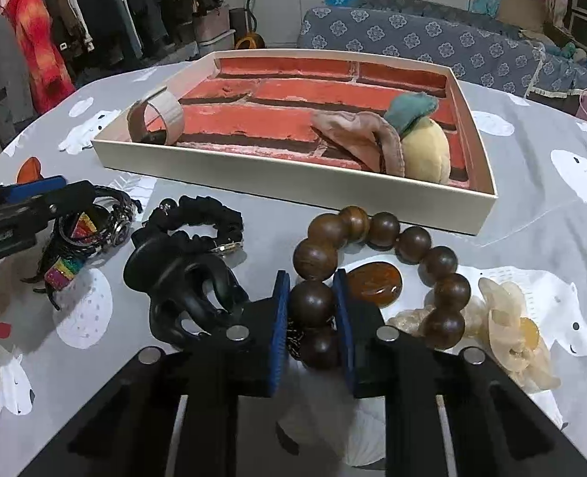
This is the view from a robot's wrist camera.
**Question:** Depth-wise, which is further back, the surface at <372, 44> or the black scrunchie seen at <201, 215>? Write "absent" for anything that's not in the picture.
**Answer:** The surface at <372, 44>

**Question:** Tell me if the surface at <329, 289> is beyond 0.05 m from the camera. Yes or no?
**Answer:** Yes

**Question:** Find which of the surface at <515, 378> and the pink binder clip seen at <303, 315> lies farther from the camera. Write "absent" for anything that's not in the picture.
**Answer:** absent

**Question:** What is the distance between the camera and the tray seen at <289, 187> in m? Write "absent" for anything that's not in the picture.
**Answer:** 0.177 m

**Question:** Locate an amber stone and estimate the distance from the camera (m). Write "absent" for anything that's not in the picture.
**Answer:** <373, 285>, 0.138 m

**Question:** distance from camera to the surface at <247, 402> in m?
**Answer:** 0.112 m

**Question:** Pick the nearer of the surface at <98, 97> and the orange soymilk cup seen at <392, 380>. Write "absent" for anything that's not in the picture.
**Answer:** absent

